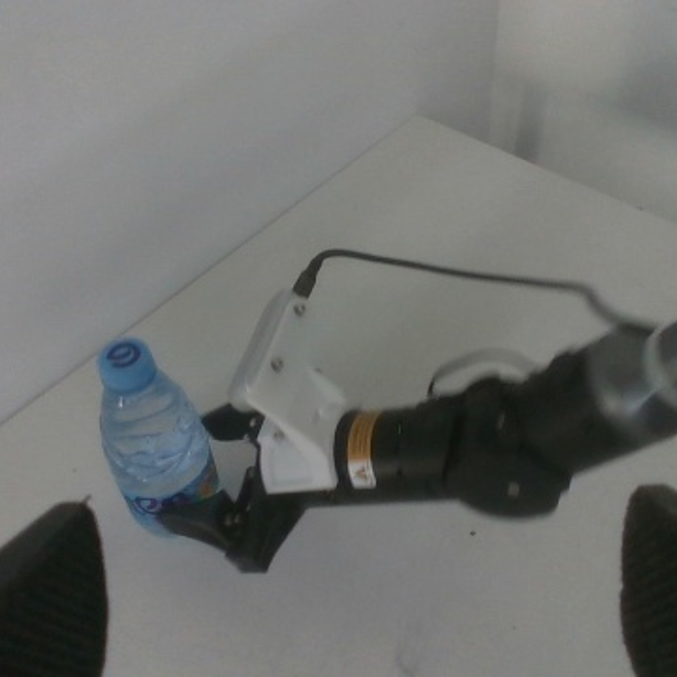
Confirm or deny: the bottle is wider than 15 cm. No
Quick check: the blue cap wider than 6 cm? No
